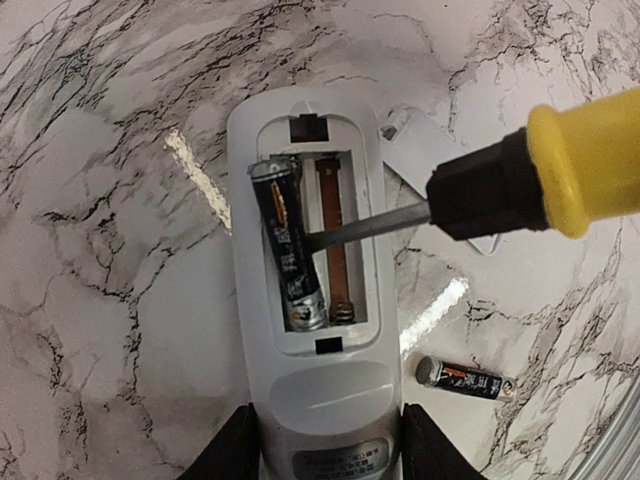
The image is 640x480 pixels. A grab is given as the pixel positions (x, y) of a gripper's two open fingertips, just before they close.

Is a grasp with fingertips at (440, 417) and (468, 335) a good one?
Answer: Yes

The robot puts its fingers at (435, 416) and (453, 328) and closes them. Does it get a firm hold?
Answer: Yes

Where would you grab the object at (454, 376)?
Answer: [[449, 420], [480, 336]]

